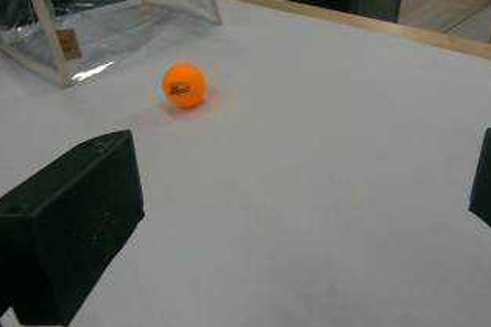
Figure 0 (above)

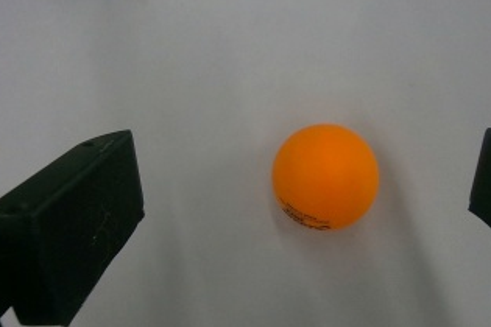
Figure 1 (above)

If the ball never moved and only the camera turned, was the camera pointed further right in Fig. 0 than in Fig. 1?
yes

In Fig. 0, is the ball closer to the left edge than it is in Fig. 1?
yes

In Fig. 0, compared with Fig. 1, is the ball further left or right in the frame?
left

